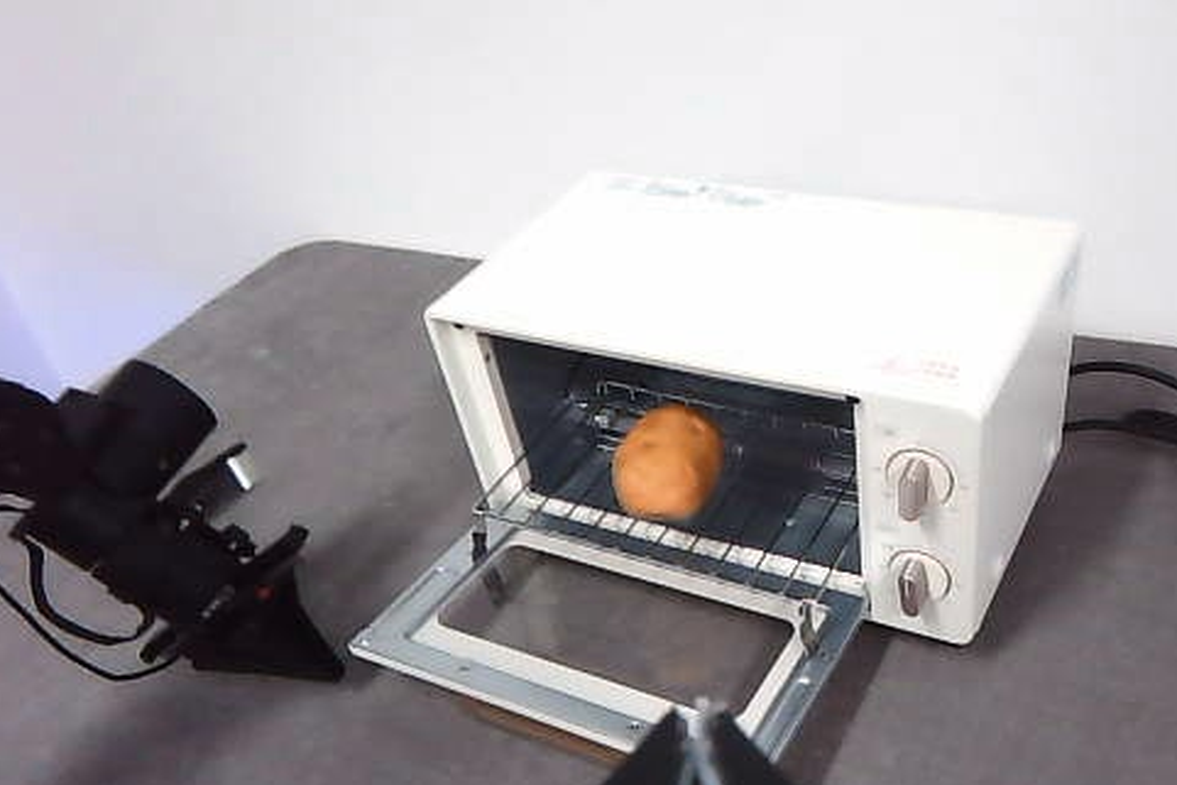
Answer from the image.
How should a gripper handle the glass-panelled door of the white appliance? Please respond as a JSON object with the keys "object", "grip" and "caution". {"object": "glass-panelled door", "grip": "Hold the outer edge of the frame and move it slowly about its hinges.", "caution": "Avoid pressing on the glass or forcing the hinges."}
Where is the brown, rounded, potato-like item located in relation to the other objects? On the wire rack, inside the toaster oven
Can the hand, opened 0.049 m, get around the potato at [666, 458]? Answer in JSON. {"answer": false}
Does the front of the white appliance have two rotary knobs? Yes, it does.
